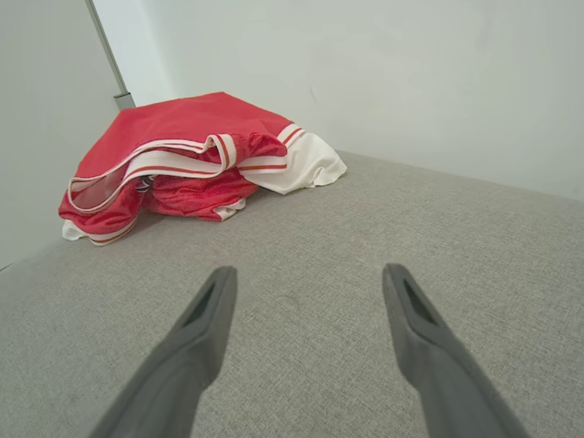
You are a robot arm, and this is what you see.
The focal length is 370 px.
What size is the garment seen at (x=184, y=155) along its longest edge? In inches, please. Tell me briefly. Estimated 10.2 inches.
I'd like the distance from the camera to the garment seen at (x=184, y=155). In inches, please. Answer in a sentence. That's 13.7 inches.
